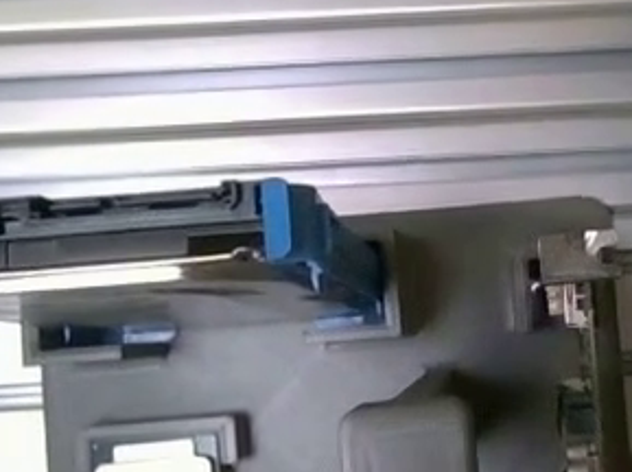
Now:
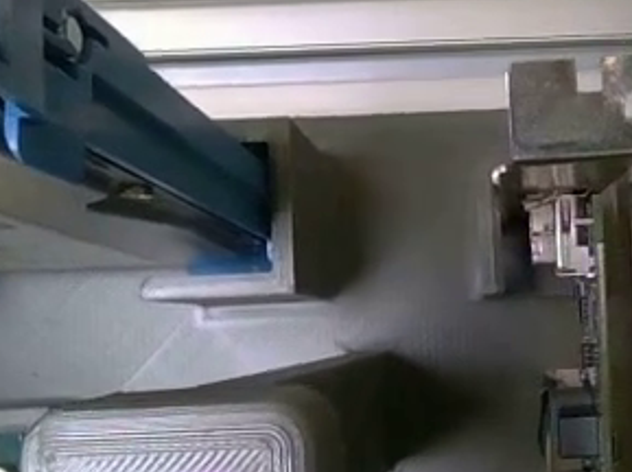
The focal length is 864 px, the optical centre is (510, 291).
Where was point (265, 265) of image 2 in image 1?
[380, 318]
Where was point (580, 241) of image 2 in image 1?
[578, 307]
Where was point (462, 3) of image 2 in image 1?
[494, 129]
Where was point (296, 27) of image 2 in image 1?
[380, 148]
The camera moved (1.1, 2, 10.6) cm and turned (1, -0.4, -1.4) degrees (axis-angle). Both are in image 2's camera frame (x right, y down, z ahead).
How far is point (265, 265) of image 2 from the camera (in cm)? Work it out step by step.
In image 1: (380, 318)
Lens distortion: small
Corrected for the turn = (380, 318) rotated by (-1, 0.4, 1.4) degrees = (385, 330)
Disparity in x = 385 − 265 = 120 px
Pixels from centre = 385 − 510 = -125 px
Depth = (focal length × move right − pixels from centre × move ahead) ÷ disparity = (864 × 1.1 − (-125) × 10.6) ÷ 120 = (950.4 − (-1325)) ÷ 120 = 2275.4 ÷ 120 = 19.0 cm
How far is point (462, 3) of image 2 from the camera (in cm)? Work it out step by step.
In image 1: (494, 129)
Lens distortion: small
Corrected for the turn = (494, 129) rotated by (-1, 0.4, 1.4) degrees = (504, 144)
Disparity in y = 144 − 3 = 141 px
Pixels from centre = 144 − 291 = -147 px
Depth = (focal length × move down − pixels from centre × move ahead) ÷ disparity = (864 × 2 − (-147) × 10.6) ÷ 141 = (1728 − (-1558.2)) ÷ 141 = 3286.2 ÷ 141 = 23.3 cm
